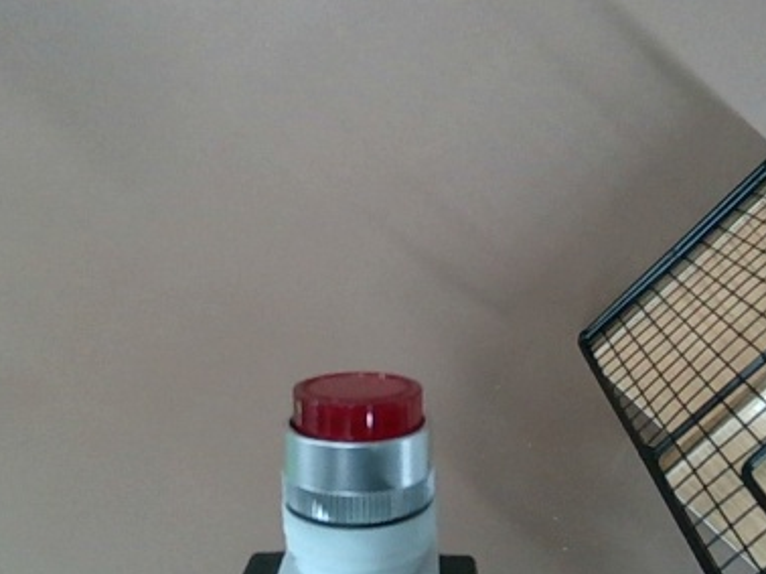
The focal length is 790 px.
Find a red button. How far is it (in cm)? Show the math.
Position in the image: (351, 408)
Endpoints: (294, 406), (422, 406)
Apparent span = 422 - 294 = 128 px
True span ≈ 2.3 cm
Depth = focal length · true span / apparent span = 790 · 2.3 / 128 = 14.2 cm
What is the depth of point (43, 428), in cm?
51.3
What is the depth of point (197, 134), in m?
0.450
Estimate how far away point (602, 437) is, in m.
0.502
